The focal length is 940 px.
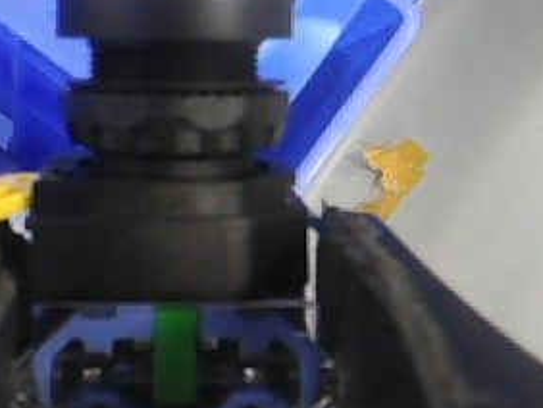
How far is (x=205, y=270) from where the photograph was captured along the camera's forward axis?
11.1cm

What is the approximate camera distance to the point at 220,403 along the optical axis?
0.11 metres

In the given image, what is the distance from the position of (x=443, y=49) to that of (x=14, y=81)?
120.7cm

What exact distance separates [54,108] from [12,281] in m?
0.16

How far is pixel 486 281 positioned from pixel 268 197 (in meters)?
1.25

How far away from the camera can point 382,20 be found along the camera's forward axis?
3.050 ft

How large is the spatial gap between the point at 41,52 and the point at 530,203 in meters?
1.21

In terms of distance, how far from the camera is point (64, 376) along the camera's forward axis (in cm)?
11.1

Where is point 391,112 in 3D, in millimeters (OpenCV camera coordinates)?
(172, -131, 1374)

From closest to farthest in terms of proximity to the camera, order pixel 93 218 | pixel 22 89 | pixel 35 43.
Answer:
pixel 93 218, pixel 35 43, pixel 22 89

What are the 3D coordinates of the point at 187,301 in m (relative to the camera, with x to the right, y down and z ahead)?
(-0.010, 0.011, 0.111)

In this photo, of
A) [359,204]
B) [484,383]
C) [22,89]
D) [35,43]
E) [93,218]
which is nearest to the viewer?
[484,383]

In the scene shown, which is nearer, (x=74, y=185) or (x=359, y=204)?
(x=74, y=185)

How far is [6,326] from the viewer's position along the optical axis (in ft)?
0.34

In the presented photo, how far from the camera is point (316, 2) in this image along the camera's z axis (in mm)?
252

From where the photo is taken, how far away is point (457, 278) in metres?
1.33

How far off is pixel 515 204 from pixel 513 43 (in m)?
0.25

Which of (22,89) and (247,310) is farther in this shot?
(22,89)

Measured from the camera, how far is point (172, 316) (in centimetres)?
11.1

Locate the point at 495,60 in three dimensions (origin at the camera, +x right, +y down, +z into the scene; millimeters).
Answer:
(329, -212, 1422)

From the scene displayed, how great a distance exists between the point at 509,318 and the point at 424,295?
1.27m

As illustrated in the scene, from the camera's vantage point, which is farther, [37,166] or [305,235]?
[37,166]

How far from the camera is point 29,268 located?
111mm
